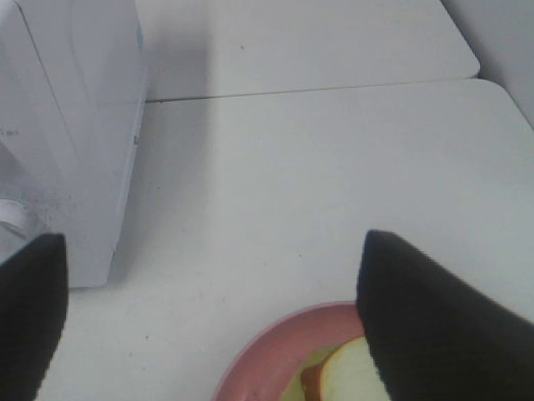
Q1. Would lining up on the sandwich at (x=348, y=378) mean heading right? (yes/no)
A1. yes

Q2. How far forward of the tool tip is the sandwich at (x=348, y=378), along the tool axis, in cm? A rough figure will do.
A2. Looks like 13 centimeters.

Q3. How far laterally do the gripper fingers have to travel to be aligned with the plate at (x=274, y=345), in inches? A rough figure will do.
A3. For the plate at (x=274, y=345): 2 inches right.

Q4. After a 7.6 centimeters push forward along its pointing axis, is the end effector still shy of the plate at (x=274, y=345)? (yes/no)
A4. yes

